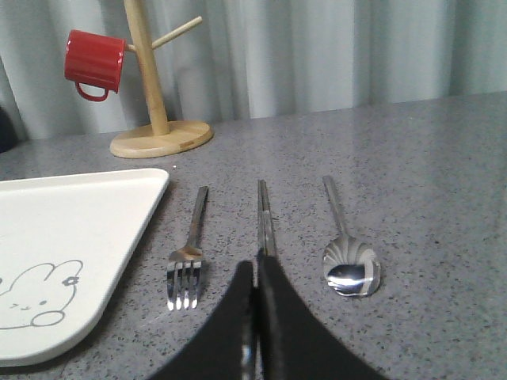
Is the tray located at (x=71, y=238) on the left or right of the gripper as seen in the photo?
left
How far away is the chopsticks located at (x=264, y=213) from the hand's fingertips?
0.232 m
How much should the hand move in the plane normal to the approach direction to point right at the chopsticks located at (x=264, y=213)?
0.008 m to the right / 0.078 m down
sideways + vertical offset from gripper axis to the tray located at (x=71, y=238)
0.160 m to the left / 0.095 m down
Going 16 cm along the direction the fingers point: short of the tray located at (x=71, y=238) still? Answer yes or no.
yes
